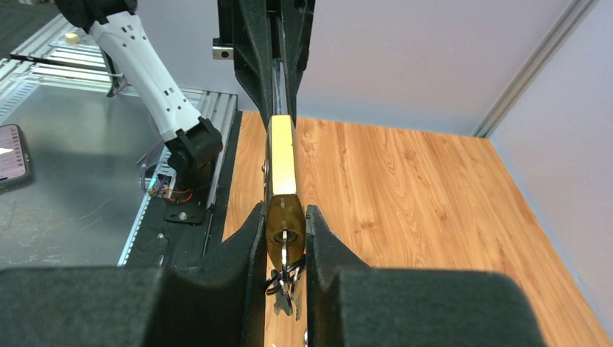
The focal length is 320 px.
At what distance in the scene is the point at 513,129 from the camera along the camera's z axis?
0.843m

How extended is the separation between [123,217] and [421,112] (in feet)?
2.531

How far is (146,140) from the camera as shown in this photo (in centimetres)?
69.0

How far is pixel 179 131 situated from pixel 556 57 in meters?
0.845

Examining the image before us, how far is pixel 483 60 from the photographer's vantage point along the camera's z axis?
78.0 centimetres

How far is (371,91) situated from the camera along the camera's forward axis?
2.754 ft

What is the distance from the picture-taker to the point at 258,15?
0.656ft

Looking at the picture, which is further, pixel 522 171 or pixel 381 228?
pixel 522 171

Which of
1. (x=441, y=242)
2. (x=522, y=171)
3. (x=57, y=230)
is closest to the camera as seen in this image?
(x=57, y=230)

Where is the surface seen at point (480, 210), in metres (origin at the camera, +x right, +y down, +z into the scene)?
(0.399, 0.084, 0.726)

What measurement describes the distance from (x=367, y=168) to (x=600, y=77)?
0.495m

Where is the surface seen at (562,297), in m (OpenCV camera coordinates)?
(0.493, 0.238, 0.611)

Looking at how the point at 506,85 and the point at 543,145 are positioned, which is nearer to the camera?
the point at 543,145

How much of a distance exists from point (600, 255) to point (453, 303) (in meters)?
0.805

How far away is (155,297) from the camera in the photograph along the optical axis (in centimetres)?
3.5

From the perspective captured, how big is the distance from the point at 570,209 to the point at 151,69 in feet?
2.795

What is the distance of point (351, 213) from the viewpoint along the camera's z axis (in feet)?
2.163

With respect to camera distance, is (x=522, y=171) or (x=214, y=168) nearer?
(x=214, y=168)

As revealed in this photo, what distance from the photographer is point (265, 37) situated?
0.201 meters

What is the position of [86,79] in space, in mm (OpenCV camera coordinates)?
(-558, -237, 788)

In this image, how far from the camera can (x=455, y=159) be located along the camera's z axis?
0.831 m

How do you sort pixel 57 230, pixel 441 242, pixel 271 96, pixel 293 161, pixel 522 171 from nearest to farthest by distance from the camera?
pixel 293 161 → pixel 271 96 → pixel 57 230 → pixel 441 242 → pixel 522 171

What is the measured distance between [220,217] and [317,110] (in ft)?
1.399
